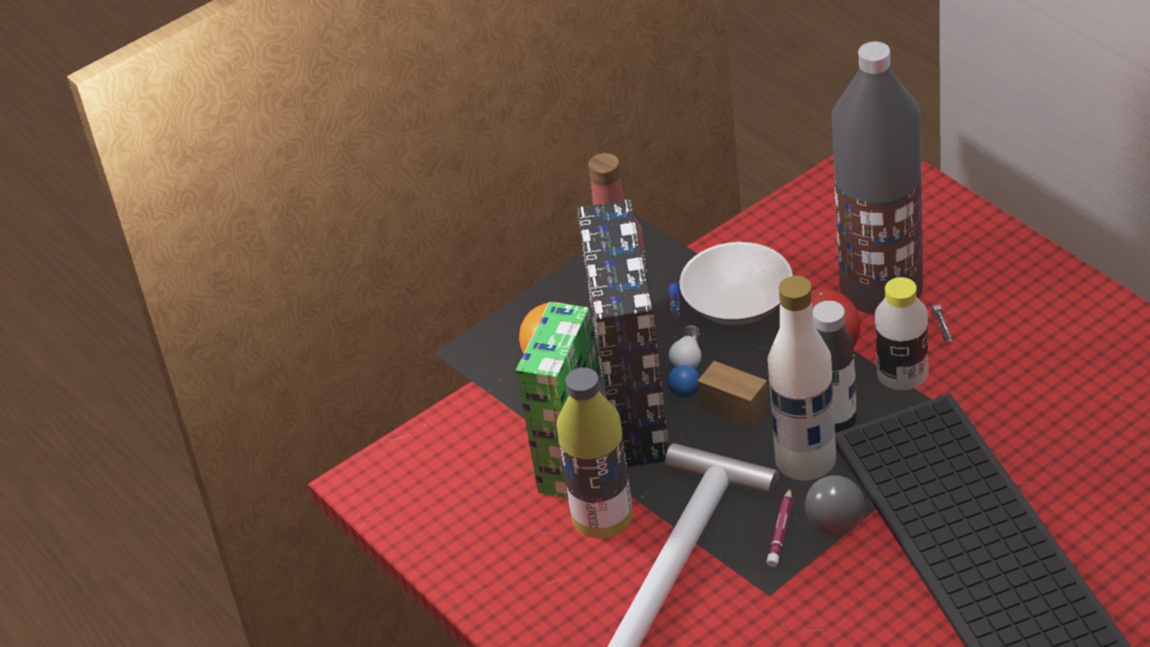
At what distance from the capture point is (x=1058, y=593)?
2.195 meters

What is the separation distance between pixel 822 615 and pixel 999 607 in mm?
163

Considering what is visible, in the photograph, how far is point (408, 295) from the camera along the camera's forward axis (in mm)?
2785

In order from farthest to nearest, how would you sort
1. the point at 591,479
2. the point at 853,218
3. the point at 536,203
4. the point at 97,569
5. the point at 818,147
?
the point at 818,147
the point at 97,569
the point at 536,203
the point at 853,218
the point at 591,479

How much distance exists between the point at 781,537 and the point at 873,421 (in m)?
0.171

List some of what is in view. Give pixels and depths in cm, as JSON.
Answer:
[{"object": "box", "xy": [548, 387], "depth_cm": 226.4}, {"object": "bulb", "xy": [686, 349], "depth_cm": 245.9}]

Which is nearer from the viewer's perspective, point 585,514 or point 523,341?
point 585,514

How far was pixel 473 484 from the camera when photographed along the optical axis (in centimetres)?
239.9

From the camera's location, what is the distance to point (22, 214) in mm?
4136

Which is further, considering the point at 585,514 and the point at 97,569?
the point at 97,569

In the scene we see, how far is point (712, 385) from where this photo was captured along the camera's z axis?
7.897 feet

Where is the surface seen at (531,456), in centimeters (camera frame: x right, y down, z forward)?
(-4.3, 12.9, 234.2)

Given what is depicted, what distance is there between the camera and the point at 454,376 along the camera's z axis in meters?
2.909

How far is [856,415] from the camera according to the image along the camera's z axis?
240.5 cm

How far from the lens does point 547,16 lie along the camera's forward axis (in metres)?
2.701

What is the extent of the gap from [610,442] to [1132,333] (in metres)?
0.582

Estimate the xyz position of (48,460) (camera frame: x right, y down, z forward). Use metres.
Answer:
(-0.810, 0.211, 3.691)

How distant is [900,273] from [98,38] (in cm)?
241.0
